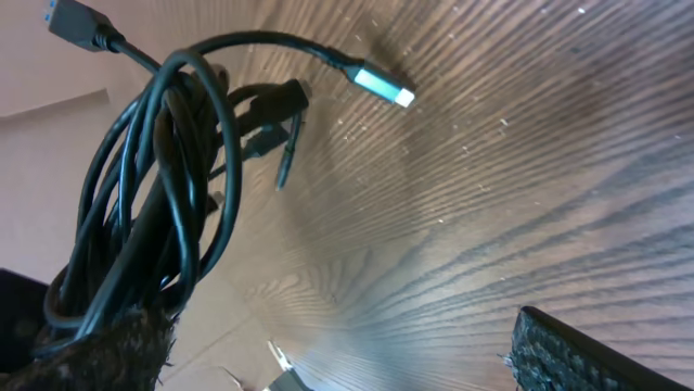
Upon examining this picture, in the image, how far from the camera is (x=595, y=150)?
11.5 cm

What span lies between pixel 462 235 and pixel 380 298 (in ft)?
0.420

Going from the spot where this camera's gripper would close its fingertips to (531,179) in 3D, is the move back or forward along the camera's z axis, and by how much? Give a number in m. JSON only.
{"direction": "forward", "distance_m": 0.042}

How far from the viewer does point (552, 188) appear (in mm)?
132

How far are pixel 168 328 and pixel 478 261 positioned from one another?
0.479ft

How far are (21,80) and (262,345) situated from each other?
718mm

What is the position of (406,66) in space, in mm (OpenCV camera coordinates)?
(27, -55, 153)

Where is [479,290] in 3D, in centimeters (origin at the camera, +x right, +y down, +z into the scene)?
(7.5, 5.3, 19.3)

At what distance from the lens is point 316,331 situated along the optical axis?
49.4 cm

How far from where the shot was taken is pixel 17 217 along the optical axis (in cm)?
72.2

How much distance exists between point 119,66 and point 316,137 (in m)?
0.509

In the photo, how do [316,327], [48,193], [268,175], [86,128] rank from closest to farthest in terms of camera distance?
[268,175], [316,327], [48,193], [86,128]

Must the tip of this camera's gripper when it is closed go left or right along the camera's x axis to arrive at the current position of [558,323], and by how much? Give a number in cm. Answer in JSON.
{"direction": "right", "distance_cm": 5.0}

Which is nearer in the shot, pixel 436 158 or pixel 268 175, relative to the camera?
pixel 436 158

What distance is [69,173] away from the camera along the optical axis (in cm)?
77.9

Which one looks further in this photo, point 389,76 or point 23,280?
point 23,280

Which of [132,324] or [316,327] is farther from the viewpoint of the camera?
[316,327]

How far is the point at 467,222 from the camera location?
17.3 cm

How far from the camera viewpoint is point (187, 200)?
11.6 cm

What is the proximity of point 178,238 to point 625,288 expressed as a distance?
163 mm

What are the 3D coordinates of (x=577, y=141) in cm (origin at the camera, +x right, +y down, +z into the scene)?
(7.9, -1.8, 11.8)

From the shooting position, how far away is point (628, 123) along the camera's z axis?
0.105 meters

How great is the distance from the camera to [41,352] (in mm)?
165

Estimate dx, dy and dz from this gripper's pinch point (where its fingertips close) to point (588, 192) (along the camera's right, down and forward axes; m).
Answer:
(0.087, -0.035, 0.029)

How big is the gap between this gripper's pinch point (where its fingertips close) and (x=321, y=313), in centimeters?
35.4

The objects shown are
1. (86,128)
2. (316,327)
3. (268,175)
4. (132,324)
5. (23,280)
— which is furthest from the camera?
(86,128)

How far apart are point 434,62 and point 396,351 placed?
0.265 m
